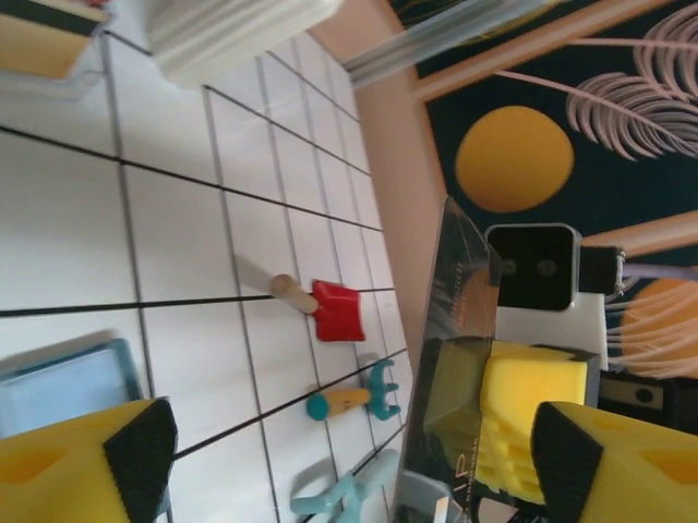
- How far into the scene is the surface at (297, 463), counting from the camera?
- About 38.4 centimetres.
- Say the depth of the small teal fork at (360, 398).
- About 46.8 centimetres.
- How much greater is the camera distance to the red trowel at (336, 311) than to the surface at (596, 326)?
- About 29.7 centimetres.
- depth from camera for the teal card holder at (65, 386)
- About 21.0 centimetres.
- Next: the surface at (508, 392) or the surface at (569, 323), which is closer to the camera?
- The surface at (508, 392).
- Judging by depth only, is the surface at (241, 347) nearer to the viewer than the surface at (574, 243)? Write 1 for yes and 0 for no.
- 0
